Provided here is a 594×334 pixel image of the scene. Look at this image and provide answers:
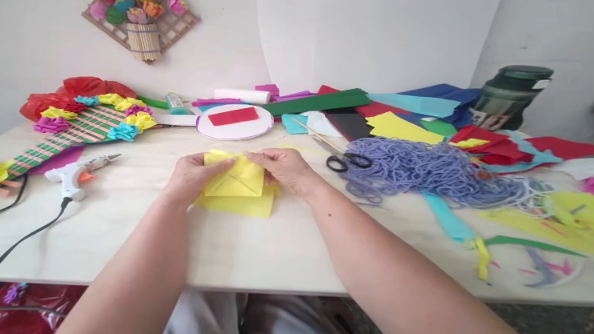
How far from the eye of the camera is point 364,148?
528 mm

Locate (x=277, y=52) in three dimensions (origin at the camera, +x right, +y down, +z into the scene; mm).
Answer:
(-50, -407, 654)

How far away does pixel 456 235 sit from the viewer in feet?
1.270

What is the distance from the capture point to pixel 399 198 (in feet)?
1.427

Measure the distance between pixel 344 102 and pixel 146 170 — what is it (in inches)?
20.46

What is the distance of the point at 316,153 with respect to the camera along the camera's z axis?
1.703ft

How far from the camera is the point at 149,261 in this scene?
0.738 ft

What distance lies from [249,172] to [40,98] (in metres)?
0.639

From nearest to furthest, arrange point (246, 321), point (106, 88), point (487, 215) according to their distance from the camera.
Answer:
point (487, 215) < point (246, 321) < point (106, 88)

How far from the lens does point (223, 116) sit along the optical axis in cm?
58.3

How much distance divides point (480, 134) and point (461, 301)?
0.481 metres

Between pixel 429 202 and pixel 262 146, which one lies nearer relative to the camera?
pixel 429 202

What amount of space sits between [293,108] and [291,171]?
0.381 metres

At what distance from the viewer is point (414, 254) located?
0.922 feet

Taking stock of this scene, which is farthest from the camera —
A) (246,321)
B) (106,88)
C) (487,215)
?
(106,88)

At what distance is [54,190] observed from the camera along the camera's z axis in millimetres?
324

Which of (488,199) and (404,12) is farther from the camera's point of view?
(404,12)

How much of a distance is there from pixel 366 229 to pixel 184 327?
30.0 cm

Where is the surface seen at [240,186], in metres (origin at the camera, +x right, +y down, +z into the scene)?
(-0.079, 0.037, 0.351)

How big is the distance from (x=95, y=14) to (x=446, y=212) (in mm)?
912

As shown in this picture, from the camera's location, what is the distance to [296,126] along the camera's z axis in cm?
59.8

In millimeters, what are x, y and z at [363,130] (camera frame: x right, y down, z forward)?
(136, -108, 600)
